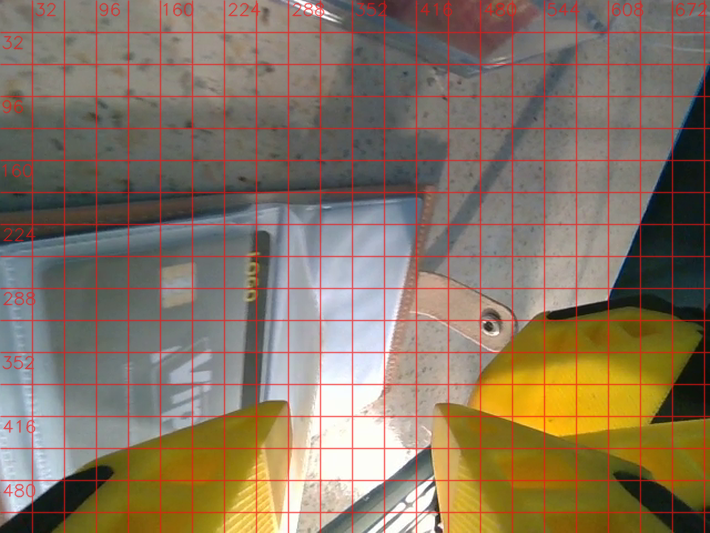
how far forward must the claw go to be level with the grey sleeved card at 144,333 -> 0.015 meters
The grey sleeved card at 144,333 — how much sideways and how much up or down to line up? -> left by 0.051 meters; up by 0.012 meters
